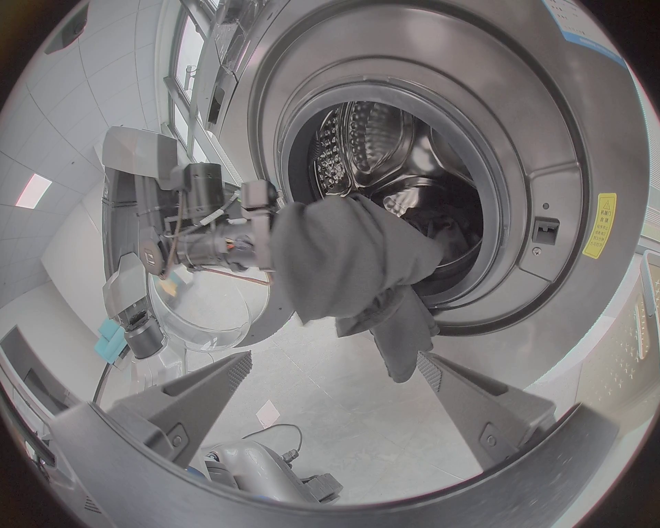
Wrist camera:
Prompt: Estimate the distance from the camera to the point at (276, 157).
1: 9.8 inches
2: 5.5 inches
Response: 1: 9.8 inches

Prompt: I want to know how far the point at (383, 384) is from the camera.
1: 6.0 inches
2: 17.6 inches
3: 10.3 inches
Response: 2: 17.6 inches

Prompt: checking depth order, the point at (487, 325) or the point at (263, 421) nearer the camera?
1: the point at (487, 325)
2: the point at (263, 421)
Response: 1: the point at (487, 325)

